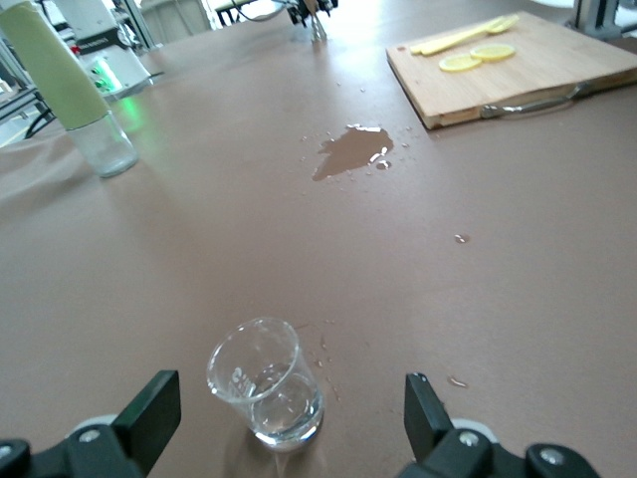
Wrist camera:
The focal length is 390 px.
**I'm curious how wide the cup at column 260, row 373 is. Give it in centimeters.**
4.0 cm.

**Let me know the depth of the puddle at column 363, row 146. Give it in centimeters.**
46.1 cm.

**What is the true length of the cup at column 260, row 373, not its size in pixels, in centimeters?**
7.2 cm.

**i need the depth for the cup at column 260, row 373
Give it in centimeters.**
23.0 cm.

